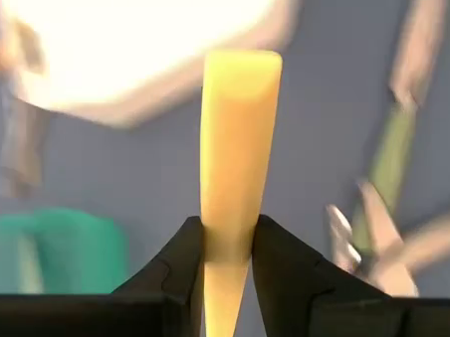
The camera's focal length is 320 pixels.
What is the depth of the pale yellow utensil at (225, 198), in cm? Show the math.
Physical size ≈ 1.8 cm
Edge pixels: (200, 196), (261, 201)
Apparent size = √((261 − 200)² + (201 − 196)²) = 61 px
Distance = focal length × physical size ÷ apparent size = 320 × 1.8 ÷ 61 = 9.4 cm
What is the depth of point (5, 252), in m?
0.238
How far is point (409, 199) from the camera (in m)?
0.216
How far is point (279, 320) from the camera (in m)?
0.074
